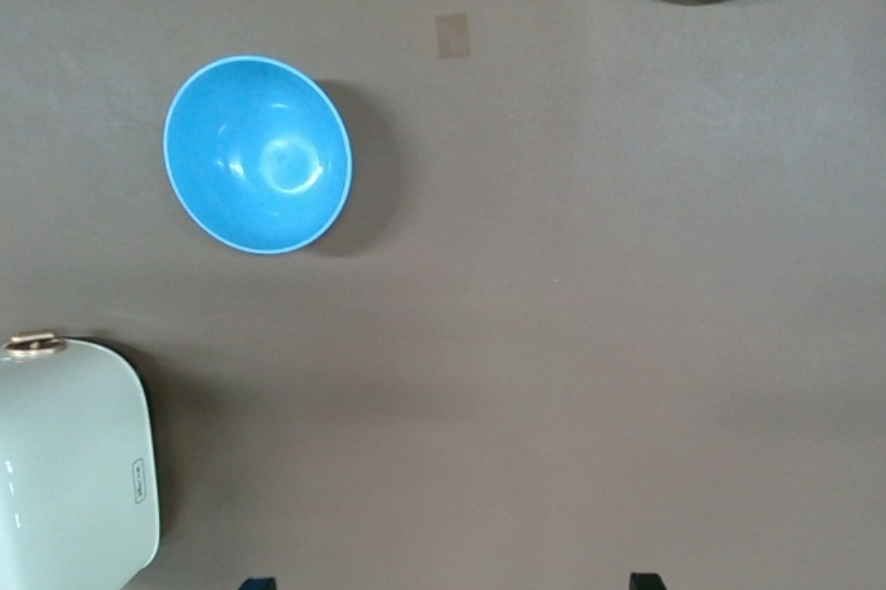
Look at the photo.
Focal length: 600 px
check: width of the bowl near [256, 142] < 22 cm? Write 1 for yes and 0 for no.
1
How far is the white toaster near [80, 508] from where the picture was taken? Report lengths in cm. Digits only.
43.7
